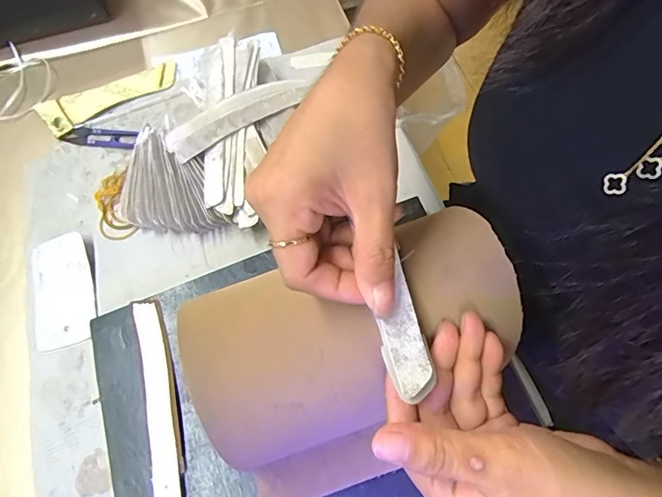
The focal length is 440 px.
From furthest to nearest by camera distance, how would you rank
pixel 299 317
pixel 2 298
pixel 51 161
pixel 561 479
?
pixel 51 161 → pixel 2 298 → pixel 299 317 → pixel 561 479

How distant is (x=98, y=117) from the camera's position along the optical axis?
0.486 meters

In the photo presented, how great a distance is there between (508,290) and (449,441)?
9.4 centimetres

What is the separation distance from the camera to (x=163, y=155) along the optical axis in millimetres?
407

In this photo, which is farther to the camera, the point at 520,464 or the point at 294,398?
the point at 294,398

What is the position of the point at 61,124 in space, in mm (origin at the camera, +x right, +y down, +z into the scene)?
(-295, -136, 487)

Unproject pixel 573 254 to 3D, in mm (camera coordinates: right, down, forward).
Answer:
(113, 3, 207)

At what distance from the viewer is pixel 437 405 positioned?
228 mm

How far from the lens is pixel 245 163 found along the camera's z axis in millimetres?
410

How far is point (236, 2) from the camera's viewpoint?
1.872ft

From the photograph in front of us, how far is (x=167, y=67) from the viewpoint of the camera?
0.516 m

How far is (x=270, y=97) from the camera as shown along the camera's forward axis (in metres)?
0.446

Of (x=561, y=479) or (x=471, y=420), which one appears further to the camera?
(x=471, y=420)

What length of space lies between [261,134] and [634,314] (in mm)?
345

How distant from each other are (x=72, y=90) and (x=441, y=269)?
18.90 inches

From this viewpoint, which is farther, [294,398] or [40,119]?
[40,119]

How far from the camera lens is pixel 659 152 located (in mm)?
180

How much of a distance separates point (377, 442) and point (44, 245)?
383 millimetres

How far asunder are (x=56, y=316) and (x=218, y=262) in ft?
0.488

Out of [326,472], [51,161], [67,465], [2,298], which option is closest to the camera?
[326,472]

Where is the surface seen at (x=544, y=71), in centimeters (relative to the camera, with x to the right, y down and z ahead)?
(9.9, -8.2, 20.6)

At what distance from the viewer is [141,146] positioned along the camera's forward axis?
1.367 ft

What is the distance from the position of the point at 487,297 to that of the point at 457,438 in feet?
0.271
